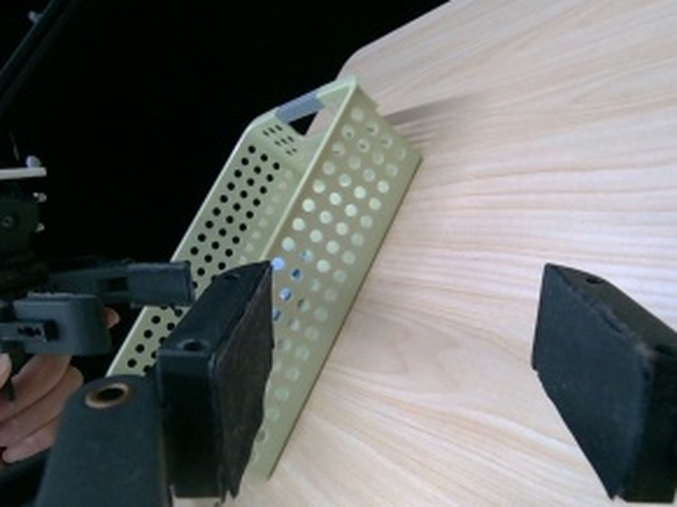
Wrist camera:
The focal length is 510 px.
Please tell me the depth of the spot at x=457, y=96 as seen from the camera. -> 404 millimeters.
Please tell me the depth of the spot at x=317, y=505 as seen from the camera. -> 296 millimeters.
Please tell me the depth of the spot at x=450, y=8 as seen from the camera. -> 502 millimeters.
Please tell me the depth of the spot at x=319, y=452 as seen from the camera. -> 319 millimeters.
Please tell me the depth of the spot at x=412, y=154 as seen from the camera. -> 390 millimeters.
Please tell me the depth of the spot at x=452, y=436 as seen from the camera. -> 246 millimeters.
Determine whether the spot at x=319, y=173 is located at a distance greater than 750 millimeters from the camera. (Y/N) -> N.
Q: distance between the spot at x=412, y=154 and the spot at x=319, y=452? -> 226 millimeters.
